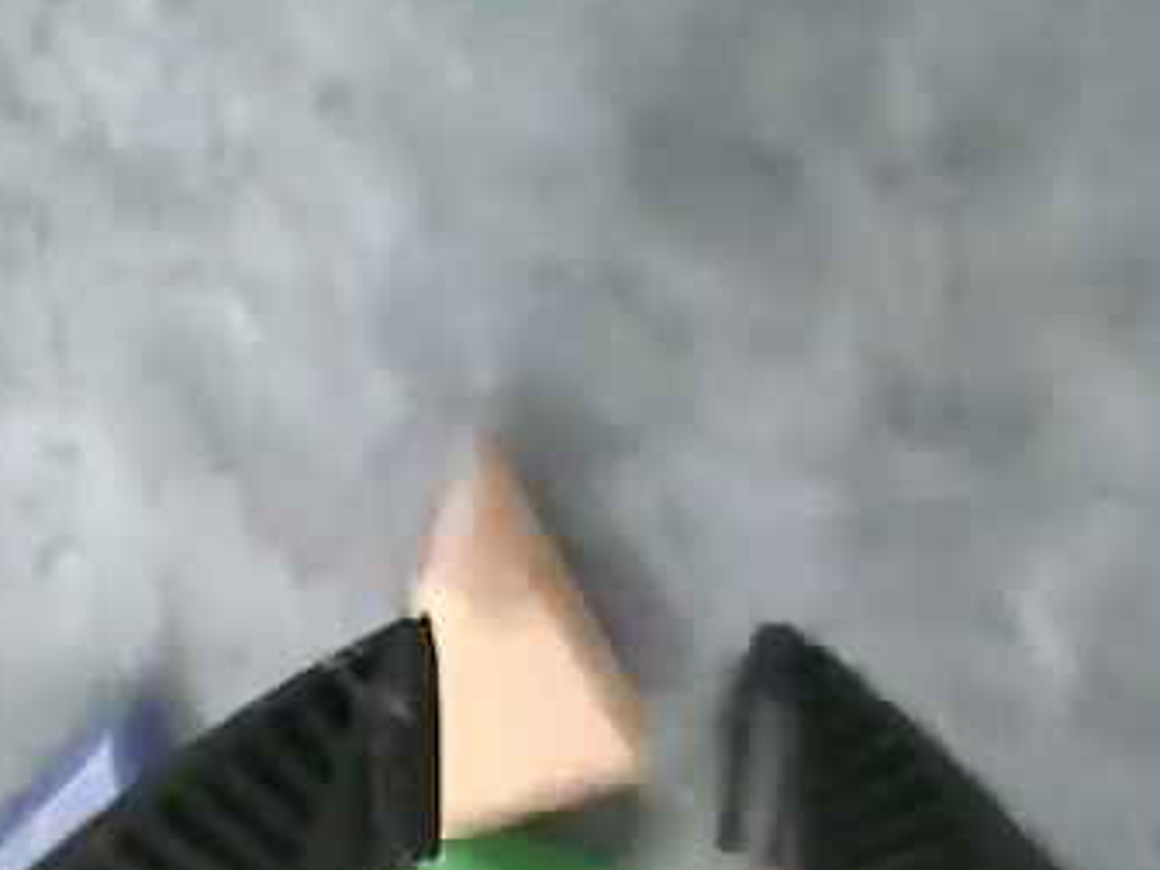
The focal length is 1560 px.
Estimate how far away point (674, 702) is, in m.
0.143
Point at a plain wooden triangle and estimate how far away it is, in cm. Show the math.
Location: (540, 702)
Endpoints: (502, 461), (545, 810)
Size in pixels = sqrt((545 - 502)^2 + (810 - 461)^2) = 352 px
Real size: about 3.2 cm
Depth = focal length * real size / size in pixels = 1560 * 3.2 / 352 = 14.2 cm
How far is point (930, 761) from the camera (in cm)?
10.8
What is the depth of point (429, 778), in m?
0.115
